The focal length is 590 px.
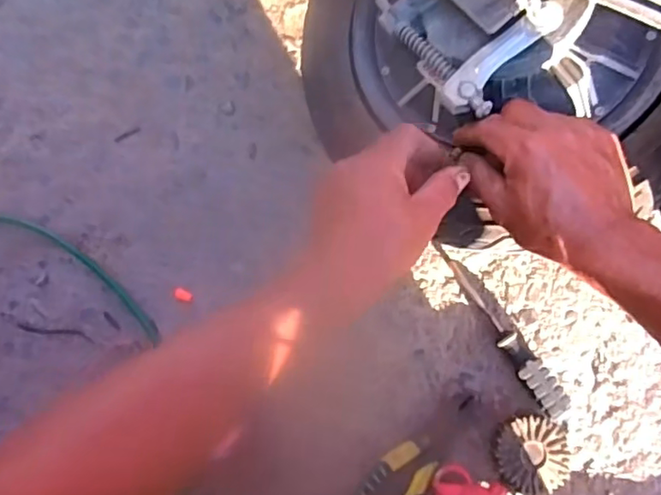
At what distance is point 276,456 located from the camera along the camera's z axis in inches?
23.85

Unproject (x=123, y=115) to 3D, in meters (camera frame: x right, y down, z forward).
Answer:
(-0.244, -0.157, 0.700)

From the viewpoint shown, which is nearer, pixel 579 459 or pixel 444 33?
pixel 444 33

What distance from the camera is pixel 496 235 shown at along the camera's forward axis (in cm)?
45.7

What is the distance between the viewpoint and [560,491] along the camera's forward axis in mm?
571

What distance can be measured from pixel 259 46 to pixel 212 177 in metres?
0.17

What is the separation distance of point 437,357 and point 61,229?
0.44 metres

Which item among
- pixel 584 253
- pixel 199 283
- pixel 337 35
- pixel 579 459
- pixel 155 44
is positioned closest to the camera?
pixel 584 253

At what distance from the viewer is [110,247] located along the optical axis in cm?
66.6

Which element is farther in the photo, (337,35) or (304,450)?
(304,450)

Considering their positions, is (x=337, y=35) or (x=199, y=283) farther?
(x=199, y=283)

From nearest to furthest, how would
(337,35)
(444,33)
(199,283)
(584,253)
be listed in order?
1. (584,253)
2. (444,33)
3. (337,35)
4. (199,283)

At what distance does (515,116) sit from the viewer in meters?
0.41

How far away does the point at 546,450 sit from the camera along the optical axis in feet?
1.80

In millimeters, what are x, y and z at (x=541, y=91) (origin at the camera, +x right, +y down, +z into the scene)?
(162, -120, 438)

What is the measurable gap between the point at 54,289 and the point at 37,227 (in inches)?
2.97

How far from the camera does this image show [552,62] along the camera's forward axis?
0.43 m

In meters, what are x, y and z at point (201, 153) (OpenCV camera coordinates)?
(-0.148, -0.108, 0.679)

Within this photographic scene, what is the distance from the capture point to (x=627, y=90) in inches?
17.19

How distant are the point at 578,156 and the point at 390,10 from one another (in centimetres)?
18.1

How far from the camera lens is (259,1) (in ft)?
2.36

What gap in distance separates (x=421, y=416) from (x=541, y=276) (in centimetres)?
19.3

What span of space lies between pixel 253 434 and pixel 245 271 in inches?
6.72
